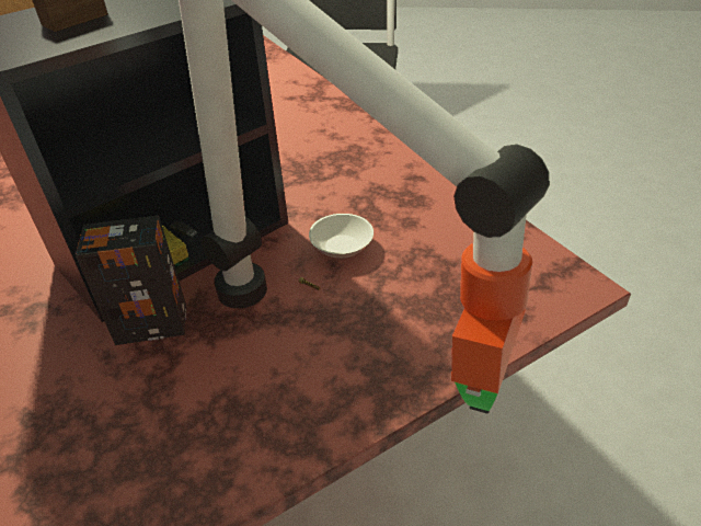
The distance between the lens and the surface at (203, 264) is 97.0 centimeters.
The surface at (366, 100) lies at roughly 52.0 centimeters from the camera.
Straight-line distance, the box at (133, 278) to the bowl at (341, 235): 35.5 centimeters.
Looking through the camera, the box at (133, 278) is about 78.7 centimeters away.
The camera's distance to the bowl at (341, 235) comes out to 101.8 centimeters.
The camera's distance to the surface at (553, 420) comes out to 160.8 centimeters.
